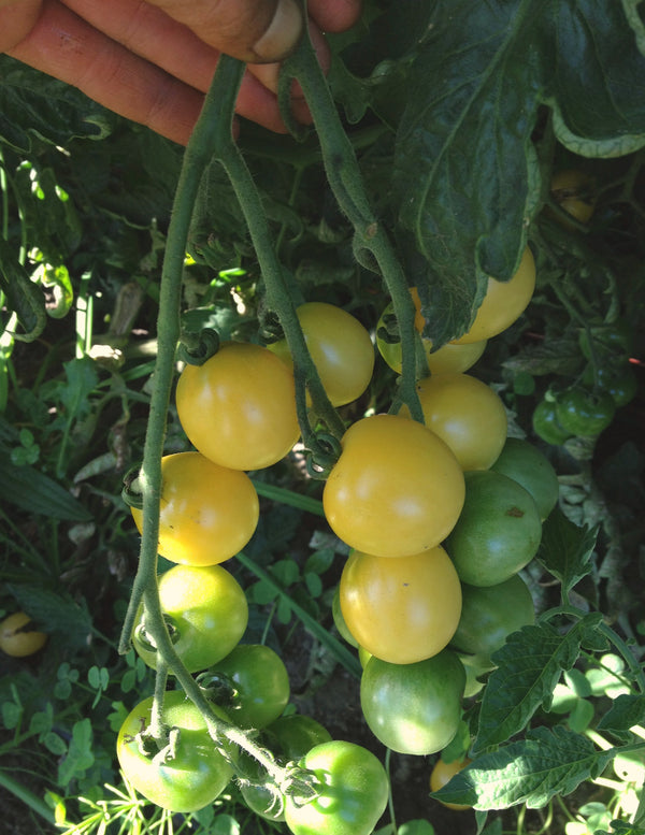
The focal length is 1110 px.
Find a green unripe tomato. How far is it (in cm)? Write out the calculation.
Position in the image: (493, 530)
Endpoints: (483, 585), (504, 475)
Size in the image = sqrt((504 - 483)^2 + (585 - 475)^2) = 112 px
Physical size: about 2.8 cm
Depth = focal length * physical size / size in the image = 1110 * 2.8 / 112 = 27.8 cm
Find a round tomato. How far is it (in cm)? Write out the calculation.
Position in the image: (393, 488)
Endpoints: (383, 555), (402, 417)
Size in the image = sqrt((402 - 383)^2 + (555 - 417)^2) = 139 px
Physical size: about 3.2 cm
Depth = focal length * physical size / size in the image = 1110 * 3.2 / 139 = 25.6 cm
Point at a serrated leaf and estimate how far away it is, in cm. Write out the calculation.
Position in the image: (527, 771)
Endpoints: (434, 796), (613, 751)
Size in the image = sqrt((613 - 434)^2 + (796 - 751)^2) = 185 px
Physical size: about 4.5 cm
Depth = focal length * physical size / size in the image = 1110 * 4.5 / 185 = 27.0 cm
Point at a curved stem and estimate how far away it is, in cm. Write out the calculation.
Position in the image: (358, 205)
Endpoints: (300, 44), (423, 421)
Size in the image = sqrt((423 - 300)^2 + (421 - 44)^2) = 397 px
Physical size: about 9.5 cm
Depth = focal length * physical size / size in the image = 1110 * 9.5 / 397 = 26.6 cm
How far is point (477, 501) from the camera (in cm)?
27.7
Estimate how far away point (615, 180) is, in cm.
35.9
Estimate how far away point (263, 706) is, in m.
0.302
